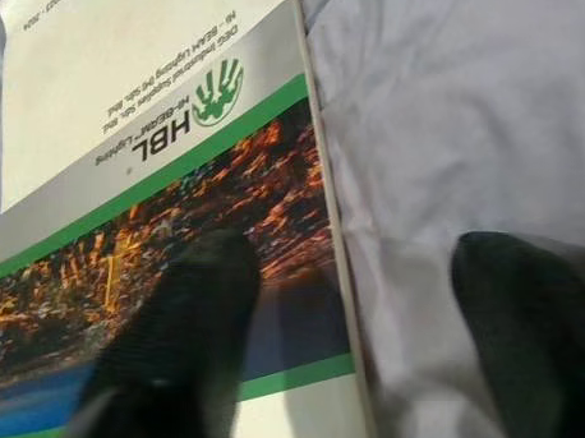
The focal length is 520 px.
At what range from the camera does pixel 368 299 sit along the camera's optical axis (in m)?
0.122

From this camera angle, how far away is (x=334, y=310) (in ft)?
0.412

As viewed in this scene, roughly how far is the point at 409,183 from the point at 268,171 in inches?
1.95

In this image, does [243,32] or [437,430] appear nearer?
[437,430]

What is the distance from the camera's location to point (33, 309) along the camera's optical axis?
8.38 inches

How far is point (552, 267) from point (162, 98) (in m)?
0.155

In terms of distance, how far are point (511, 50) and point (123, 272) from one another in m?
0.144

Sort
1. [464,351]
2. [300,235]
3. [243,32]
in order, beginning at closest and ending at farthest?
[464,351], [300,235], [243,32]

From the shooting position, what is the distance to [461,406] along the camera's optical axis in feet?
0.338

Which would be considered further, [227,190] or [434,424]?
[227,190]

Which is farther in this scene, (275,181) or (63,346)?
(63,346)

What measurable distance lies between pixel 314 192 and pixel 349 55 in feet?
0.131

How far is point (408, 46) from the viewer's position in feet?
0.429

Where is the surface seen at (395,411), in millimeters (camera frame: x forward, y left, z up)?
(111, -22, -42)

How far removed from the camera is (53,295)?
0.208 meters

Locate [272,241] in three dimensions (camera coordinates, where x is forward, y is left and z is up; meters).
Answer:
(0.146, 0.005, -0.007)

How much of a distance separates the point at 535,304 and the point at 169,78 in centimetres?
16.0

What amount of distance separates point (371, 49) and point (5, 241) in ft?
0.628

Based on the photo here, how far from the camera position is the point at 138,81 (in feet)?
0.683

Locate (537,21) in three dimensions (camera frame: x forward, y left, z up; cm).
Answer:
(11.0, -5.4, 4.3)

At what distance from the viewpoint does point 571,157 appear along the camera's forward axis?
0.101 m

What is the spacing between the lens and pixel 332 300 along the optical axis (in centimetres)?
12.7

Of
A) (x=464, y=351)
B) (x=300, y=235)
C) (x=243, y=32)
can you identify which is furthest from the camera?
(x=243, y=32)
